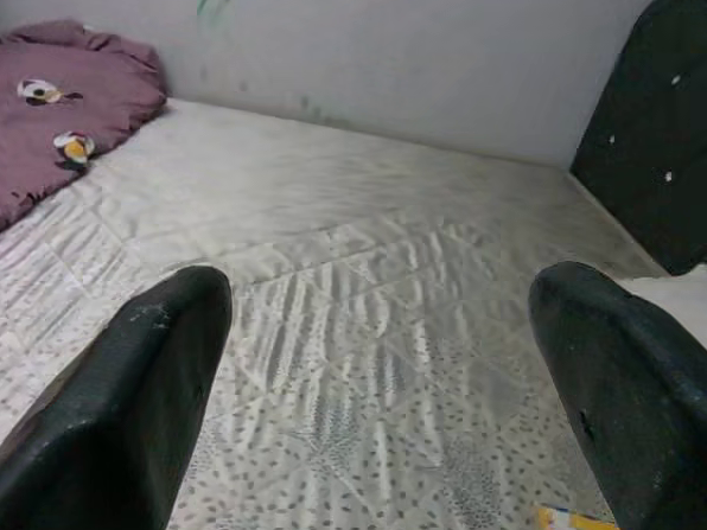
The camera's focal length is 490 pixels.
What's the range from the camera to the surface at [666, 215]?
approximately 105.0 centimeters
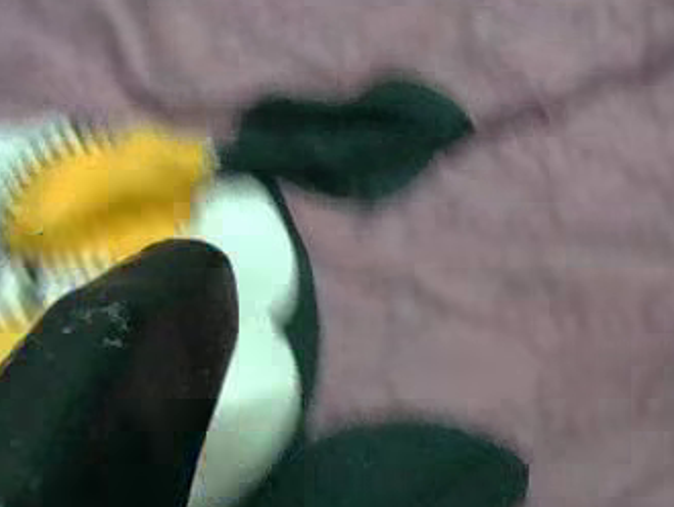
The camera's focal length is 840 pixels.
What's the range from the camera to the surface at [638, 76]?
approximately 16.6 centimeters
